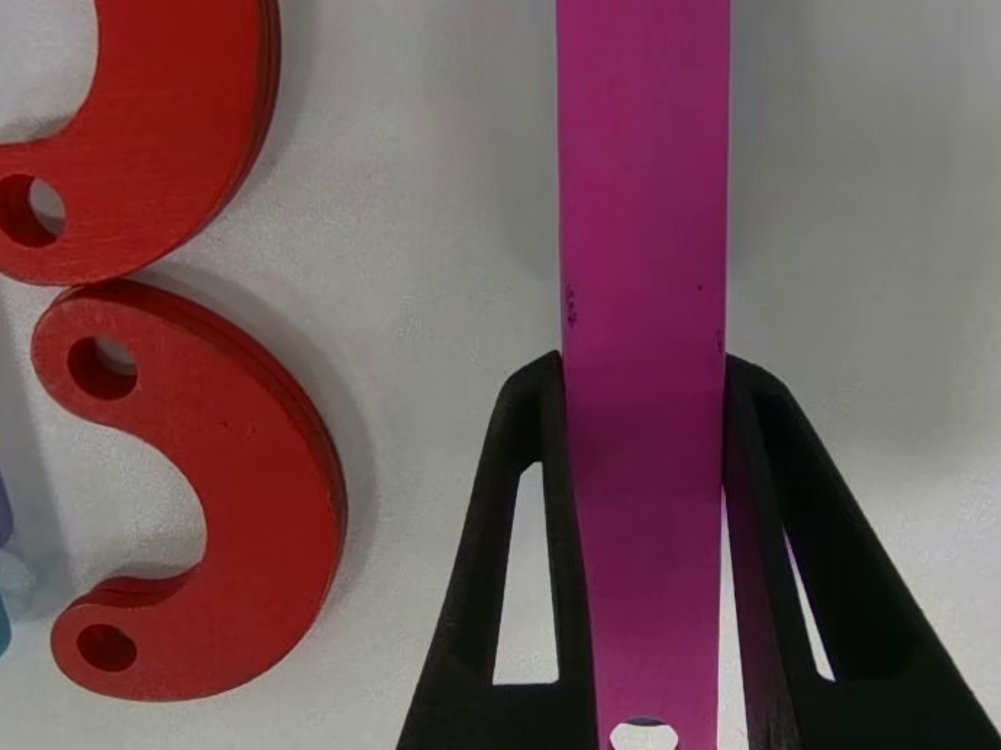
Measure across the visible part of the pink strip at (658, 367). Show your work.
True span ≈ 1.9 cm
Edge pixels: (562, 367), (725, 367)
Apparent span = 725 - 562 = 163 px
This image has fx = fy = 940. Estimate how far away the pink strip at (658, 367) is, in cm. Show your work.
Distance = focal length × true span / apparent span = 940 × 1.9 / 163 = 11.0 cm
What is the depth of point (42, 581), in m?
0.157
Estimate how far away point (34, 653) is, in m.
0.163
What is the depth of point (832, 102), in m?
0.123
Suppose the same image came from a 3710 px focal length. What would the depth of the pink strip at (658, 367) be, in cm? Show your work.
Distance = focal length × true span / apparent span = 3710 × 1.9 / 163 = 43.2 cm
